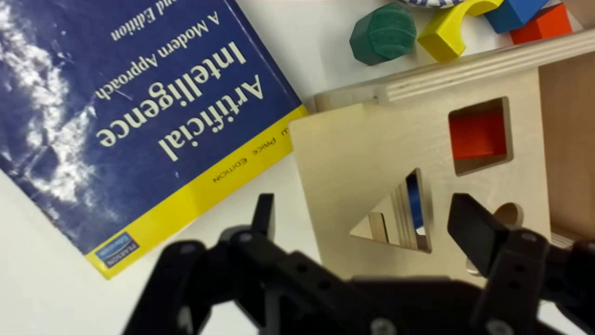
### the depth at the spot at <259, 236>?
Roughly 0.118 meters from the viewpoint.

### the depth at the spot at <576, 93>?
Roughly 0.204 meters from the viewpoint.

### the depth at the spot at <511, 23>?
Roughly 0.294 meters from the viewpoint.

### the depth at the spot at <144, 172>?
Roughly 0.235 meters from the viewpoint.

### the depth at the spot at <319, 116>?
Roughly 0.161 meters from the viewpoint.

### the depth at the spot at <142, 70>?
Roughly 0.223 meters from the viewpoint.

